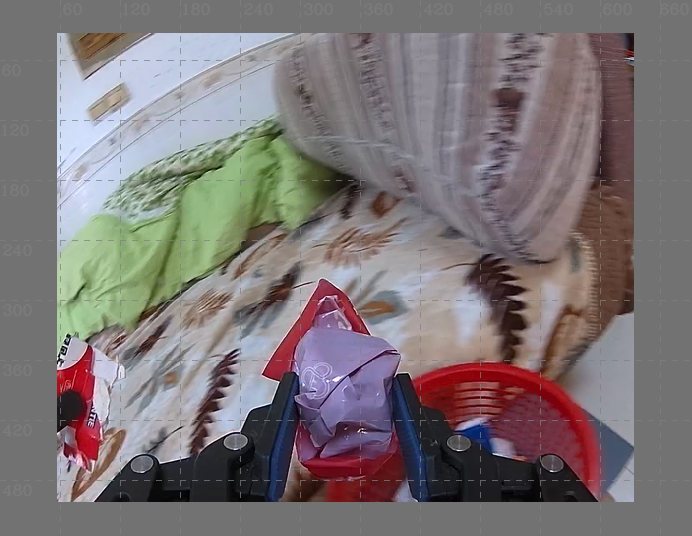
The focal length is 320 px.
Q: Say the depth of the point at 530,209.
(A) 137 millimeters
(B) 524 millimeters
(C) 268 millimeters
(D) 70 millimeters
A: C
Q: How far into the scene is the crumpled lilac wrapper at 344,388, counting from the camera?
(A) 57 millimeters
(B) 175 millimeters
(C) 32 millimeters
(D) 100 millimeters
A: D
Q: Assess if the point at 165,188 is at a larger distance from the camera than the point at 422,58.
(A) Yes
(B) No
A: A
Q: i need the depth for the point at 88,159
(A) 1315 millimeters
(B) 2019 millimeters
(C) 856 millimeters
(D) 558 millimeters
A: C
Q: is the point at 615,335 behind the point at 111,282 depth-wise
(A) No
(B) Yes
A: A
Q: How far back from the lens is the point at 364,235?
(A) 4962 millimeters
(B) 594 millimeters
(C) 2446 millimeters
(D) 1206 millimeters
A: B
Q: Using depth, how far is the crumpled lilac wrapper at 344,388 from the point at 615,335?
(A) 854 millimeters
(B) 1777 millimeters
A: A
